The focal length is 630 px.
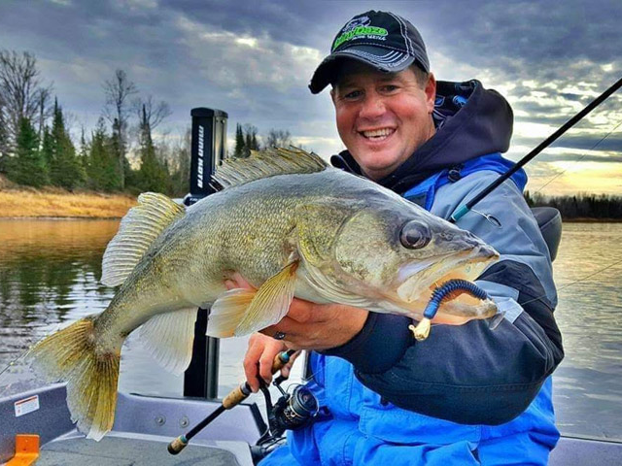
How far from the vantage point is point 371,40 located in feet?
8.23

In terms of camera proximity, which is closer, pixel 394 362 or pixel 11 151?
pixel 394 362

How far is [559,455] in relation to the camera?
3.35 metres

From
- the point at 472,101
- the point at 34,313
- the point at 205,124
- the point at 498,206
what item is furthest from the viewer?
the point at 34,313

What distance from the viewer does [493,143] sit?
2459mm

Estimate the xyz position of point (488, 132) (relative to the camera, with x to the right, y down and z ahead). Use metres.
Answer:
(0.69, -0.39, 2.47)

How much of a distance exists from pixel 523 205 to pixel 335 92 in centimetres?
102

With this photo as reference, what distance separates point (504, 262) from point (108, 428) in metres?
1.43

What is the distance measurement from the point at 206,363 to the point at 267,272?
3.11 metres

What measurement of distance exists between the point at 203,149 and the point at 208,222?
2.98 meters

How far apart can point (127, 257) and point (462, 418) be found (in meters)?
1.23

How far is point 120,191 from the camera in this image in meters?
37.9

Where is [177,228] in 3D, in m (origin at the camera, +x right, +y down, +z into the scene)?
(-0.42, -0.01, 1.98)

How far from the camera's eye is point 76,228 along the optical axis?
38.4 m

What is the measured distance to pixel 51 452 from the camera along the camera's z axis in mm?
3557

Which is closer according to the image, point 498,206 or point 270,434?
point 498,206

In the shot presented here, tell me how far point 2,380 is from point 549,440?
103 inches

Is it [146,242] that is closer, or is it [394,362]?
[394,362]

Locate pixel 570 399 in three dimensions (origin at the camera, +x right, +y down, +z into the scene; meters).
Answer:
(3.13, 2.01, 7.62)

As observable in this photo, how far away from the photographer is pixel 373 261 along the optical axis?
1408 mm

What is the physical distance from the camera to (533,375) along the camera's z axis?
1.65m

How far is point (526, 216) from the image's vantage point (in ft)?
6.72

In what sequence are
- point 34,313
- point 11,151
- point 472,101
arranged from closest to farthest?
point 472,101, point 34,313, point 11,151
